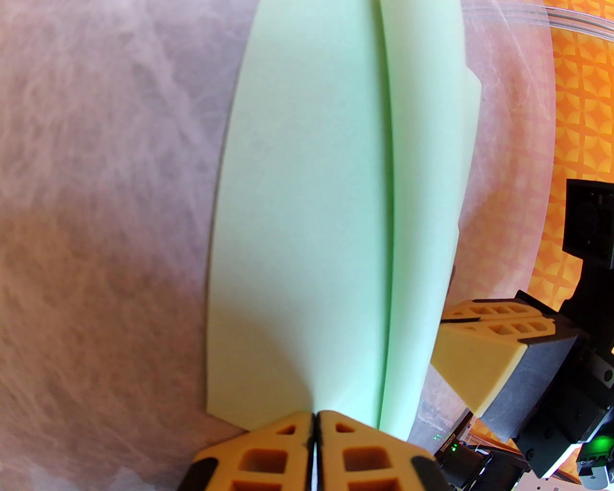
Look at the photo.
For the spot at (469, 101) versus the spot at (281, 286), closer to the camera is the spot at (281, 286).
The distance separating the spot at (281, 286) and the spot at (368, 62) is roughly 5.4 cm.
In camera coordinates, the spot at (255, 454) has a depth of 6.8 cm.
Of the pair the spot at (570, 334) and the spot at (191, 438), the one farther out is the spot at (570, 334).
A straight line from the spot at (255, 454) to the spot at (570, 334) would be 13.3 cm long.
